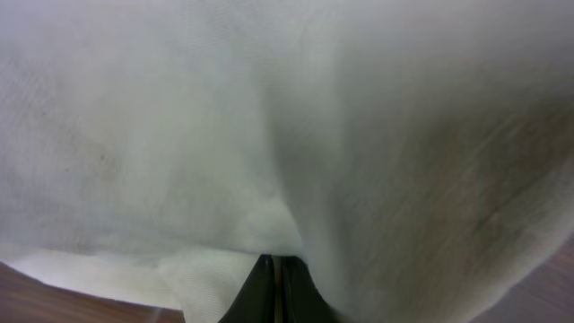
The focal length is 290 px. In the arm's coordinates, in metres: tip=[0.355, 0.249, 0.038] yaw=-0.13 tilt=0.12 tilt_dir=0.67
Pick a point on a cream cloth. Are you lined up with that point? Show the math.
Cream cloth: at (269, 108)
Going straight down, the gripper lands at: (279, 232)
Offset right in the image ≈ -0.003 m
Offset up in the image ≈ 0.046 m
Image right, in the arm's axes = (cos(yaw), sin(yaw)) = (cos(-0.13), sin(-0.13)) = (0.992, -0.130)
Image up, in the arm's axes = (-sin(yaw), cos(yaw)) = (0.130, 0.992)
Move = offset right × image right + offset up × image up = -0.003 × (0.992, -0.130) + 0.046 × (0.130, 0.992) = (0.003, 0.046) m
New position = tip + move = (0.355, 0.249) + (0.003, 0.046) = (0.358, 0.295) m
Length of the move = √(0.003² + 0.046²) = 0.046 m
Lined up (within 0.02 m)? 0.046 ≥ 0.02, so no
